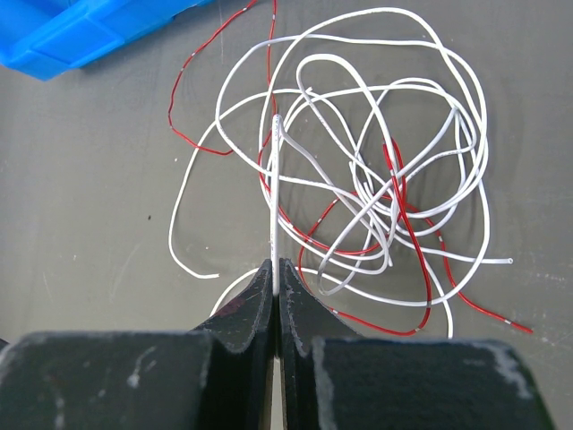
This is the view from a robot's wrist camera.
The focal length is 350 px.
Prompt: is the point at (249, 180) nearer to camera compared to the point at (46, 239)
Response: Yes.

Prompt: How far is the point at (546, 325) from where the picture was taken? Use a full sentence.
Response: The point at (546, 325) appears at a camera distance of 14.9 cm.

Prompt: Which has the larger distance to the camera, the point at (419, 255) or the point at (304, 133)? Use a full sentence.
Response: Out of the point at (419, 255) and the point at (304, 133), the one further from the camera is the point at (304, 133).

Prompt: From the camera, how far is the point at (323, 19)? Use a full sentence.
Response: In this image, the depth of the point at (323, 19) is roughly 21.2 cm.

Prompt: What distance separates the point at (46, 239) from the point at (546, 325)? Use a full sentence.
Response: The 3D distance between the point at (46, 239) and the point at (546, 325) comes to 39.2 cm.

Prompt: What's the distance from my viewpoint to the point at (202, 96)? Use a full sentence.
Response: The camera sees the point at (202, 96) at a depth of 25.4 cm.

